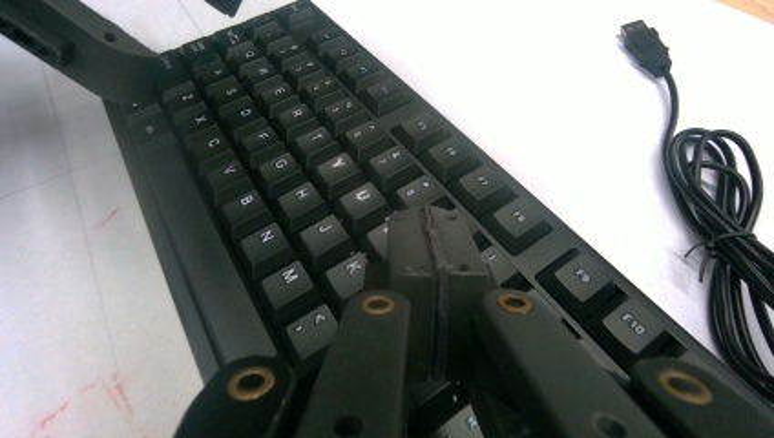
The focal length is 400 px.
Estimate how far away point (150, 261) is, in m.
0.158
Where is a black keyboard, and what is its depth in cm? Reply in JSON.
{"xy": [289, 145], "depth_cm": 17.0}
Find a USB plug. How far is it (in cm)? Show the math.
Pixel: (647, 48)
Edges: (635, 57), (658, 38)
Apparent size = √((658 - 635)² + (57 - 38)²) = 30 px
True size ≈ 1.6 cm
Depth = focal length × true size / apparent size = 400 × 1.6 / 30 = 21.3 cm
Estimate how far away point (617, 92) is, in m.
0.208
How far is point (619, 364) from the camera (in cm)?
11.3
